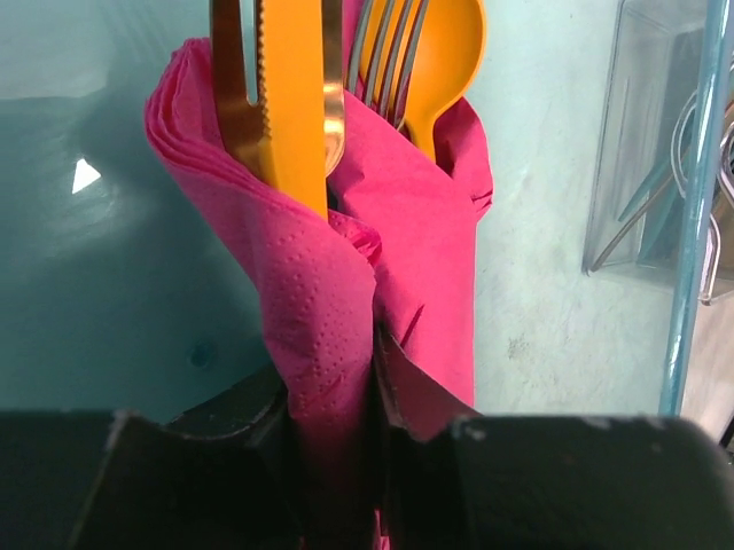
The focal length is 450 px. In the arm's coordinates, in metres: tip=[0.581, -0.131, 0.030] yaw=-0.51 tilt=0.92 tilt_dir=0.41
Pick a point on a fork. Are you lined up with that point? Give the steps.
Fork: at (393, 114)
Where the gripper would land if it went straight down: (329, 323)
Error right in the image ≈ 0.011 m
Error up in the image ≈ 0.069 m
Image right, in the arm's axes = (cos(yaw), sin(yaw)) = (cos(-0.51), sin(-0.51)) = (0.873, -0.488)
Image up, in the arm's axes = (-sin(yaw), cos(yaw)) = (0.488, 0.873)
Move = error right × image right + error up × image up = 0.011 × (0.873, -0.488) + 0.069 × (0.488, 0.873) = (0.043, 0.055) m
Target = tip + move = (0.581, -0.131) + (0.043, 0.055) = (0.624, -0.076) m
Distance to move = √(0.043² + 0.055²) = 0.070 m
Lined up (within 0.02 m)? 0.070 ≥ 0.02, so no
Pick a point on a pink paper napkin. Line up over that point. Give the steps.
Pink paper napkin: at (391, 258)
Where the gripper would land if it went straight down: (329, 323)
Error right in the image ≈ 0.000 m
Error up in the image ≈ 0.027 m
Image right, in the arm's axes = (cos(yaw), sin(yaw)) = (cos(-0.51), sin(-0.51)) = (0.873, -0.488)
Image up, in the arm's axes = (-sin(yaw), cos(yaw)) = (0.488, 0.873)
Move = error right × image right + error up × image up = 0.000 × (0.873, -0.488) + 0.027 × (0.488, 0.873) = (0.013, 0.024) m
Target = tip + move = (0.581, -0.131) + (0.013, 0.024) = (0.594, -0.107) m
Distance to move = √(0.013² + 0.024²) = 0.027 m
Lined up before the move (within 0.02 m)? 0.027 ≥ 0.02, so no
